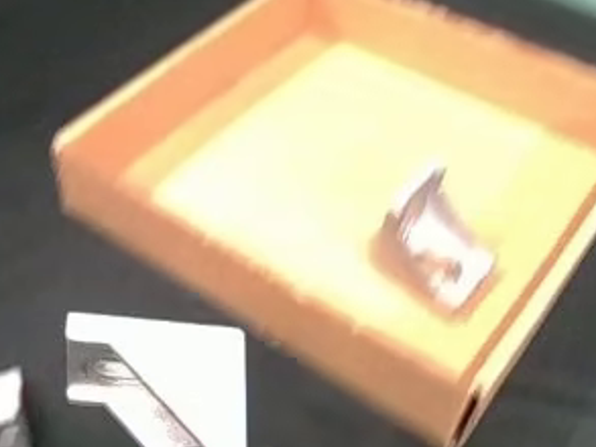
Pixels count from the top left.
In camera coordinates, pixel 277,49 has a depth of 46.3 cm.
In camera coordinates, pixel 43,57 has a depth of 44.2 cm.
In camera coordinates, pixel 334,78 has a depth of 44.9 cm.
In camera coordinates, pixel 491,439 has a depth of 30.8 cm.
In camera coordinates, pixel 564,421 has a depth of 31.7 cm.
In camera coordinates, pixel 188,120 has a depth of 41.1 cm.
